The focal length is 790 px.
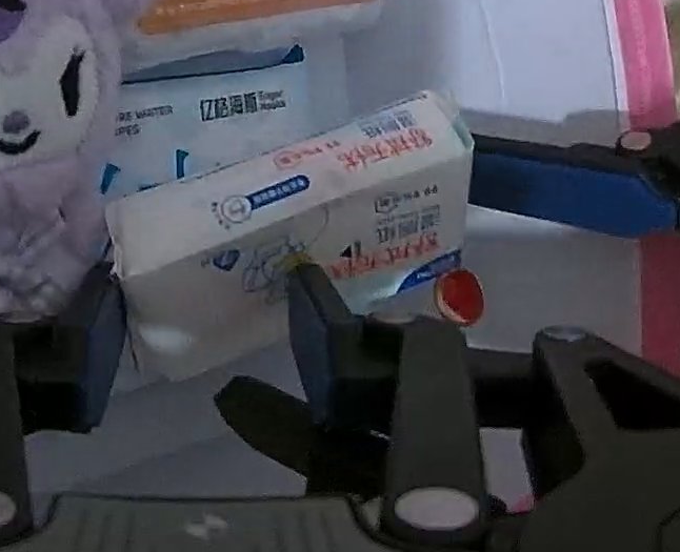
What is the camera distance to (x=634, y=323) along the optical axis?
0.577 ft

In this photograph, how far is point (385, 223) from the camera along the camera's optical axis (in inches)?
6.23

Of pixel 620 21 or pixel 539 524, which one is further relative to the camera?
pixel 620 21

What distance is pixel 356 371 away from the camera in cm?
11.0

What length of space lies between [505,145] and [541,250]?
0.097 ft

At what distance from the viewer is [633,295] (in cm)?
17.5

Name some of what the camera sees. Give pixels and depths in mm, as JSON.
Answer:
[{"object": "tissue pack", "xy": [288, 224], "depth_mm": 144}]

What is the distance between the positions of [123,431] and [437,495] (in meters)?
0.13

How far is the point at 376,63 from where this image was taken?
0.21 metres

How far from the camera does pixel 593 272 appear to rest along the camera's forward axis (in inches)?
7.09

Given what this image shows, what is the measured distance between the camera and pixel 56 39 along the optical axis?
0.11m

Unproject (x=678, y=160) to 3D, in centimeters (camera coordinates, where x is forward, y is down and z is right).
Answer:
(15.3, -2.1, 7.1)

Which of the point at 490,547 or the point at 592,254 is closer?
the point at 490,547

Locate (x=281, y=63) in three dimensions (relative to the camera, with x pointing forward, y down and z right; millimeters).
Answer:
(189, -52, -14)

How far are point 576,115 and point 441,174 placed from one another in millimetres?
40

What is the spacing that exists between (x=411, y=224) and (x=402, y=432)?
0.280 ft

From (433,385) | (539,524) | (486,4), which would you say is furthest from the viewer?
(486,4)

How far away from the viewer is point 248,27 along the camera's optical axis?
16.6cm
